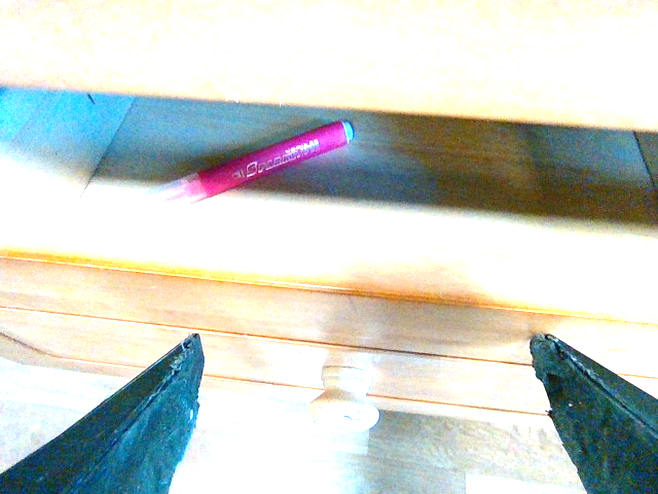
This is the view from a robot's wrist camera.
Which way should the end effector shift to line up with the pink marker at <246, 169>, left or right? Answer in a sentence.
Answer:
To center on the pink marker at <246, 169>, the arm must translate left.
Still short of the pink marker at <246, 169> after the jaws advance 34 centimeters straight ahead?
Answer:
Nope.
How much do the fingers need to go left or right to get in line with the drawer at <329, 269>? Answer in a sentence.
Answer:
For the fingers to line up with the drawer at <329, 269>, the hand should shift 0.8 centimeters left.
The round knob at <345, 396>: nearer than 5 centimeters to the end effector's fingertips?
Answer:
Yep.
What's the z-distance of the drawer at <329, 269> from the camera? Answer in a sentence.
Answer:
The z-distance from the camera to the drawer at <329, 269> is 8.9 centimeters.
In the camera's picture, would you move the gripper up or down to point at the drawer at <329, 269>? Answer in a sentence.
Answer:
Judging by the wrist camera, the tool tip reaches alignment with the drawer at <329, 269> by moving up.
